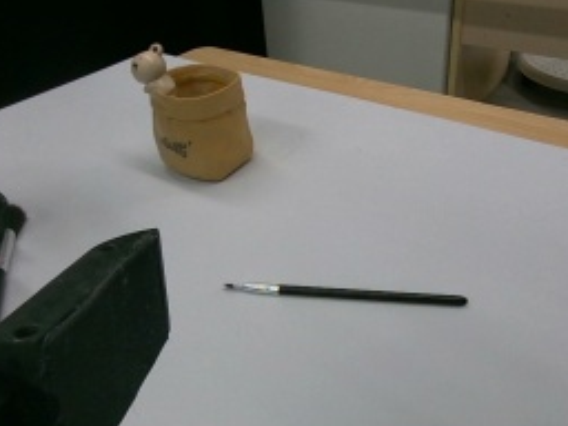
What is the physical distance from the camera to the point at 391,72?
1.59 m

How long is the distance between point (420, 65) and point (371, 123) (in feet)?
3.88

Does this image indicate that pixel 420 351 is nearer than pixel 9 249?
Yes

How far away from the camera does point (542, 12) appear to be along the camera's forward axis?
4.187ft

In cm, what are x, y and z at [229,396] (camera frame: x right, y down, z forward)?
(-2.7, 9.4, 24.9)

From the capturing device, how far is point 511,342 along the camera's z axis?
25.0 cm

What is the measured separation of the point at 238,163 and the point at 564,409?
11.77 inches

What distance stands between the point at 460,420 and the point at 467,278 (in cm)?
9.7

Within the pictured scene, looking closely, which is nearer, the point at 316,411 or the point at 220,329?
the point at 316,411

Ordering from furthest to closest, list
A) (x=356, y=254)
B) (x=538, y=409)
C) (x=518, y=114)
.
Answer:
(x=518, y=114) > (x=356, y=254) > (x=538, y=409)

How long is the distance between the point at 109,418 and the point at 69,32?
125.4 cm

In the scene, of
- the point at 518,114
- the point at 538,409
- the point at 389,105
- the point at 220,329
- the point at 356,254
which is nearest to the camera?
the point at 538,409

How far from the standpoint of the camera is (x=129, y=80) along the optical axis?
63.8 cm

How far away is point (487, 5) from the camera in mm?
1365

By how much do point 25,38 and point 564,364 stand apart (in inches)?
46.92

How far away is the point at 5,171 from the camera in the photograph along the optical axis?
47.4 centimetres

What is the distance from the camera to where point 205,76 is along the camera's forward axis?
428mm

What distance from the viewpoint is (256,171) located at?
422mm

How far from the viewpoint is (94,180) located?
17.37 inches

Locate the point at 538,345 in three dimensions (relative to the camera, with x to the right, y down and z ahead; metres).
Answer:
(0.138, 0.072, 0.247)

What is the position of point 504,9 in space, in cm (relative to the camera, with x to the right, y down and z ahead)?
(63.9, -58.8, 133.9)

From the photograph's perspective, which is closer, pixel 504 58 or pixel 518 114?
pixel 518 114

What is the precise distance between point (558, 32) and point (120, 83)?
121.3 centimetres
